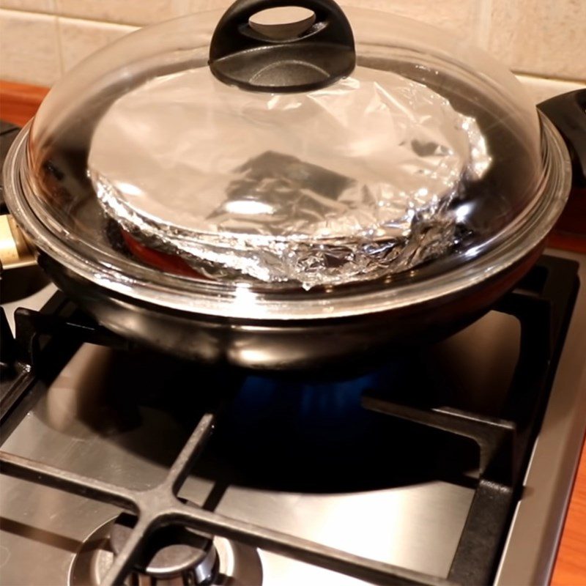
Q: At what distance from the camera does the crumpled foil cover located at column 287, row 176 appear?
A: 69.7cm
Q: camera to the spot at column 315, row 226 distance pls
A: 67.0cm
Q: How far is the spot at column 135, row 61 from me, looking through this camera?
A: 81.1cm
